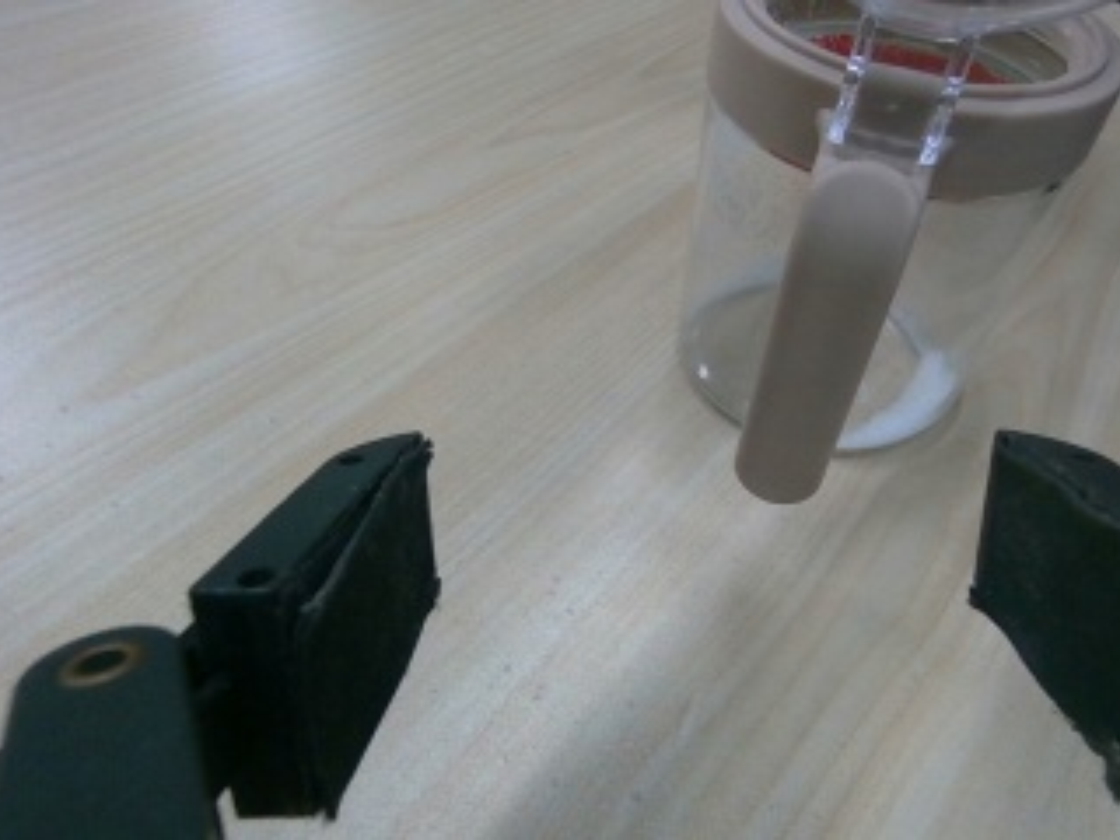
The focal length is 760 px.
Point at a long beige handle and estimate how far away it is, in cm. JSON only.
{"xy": [862, 211], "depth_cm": 11.4}
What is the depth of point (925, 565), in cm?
17.7
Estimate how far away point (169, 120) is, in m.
0.28
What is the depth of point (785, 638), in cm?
16.2
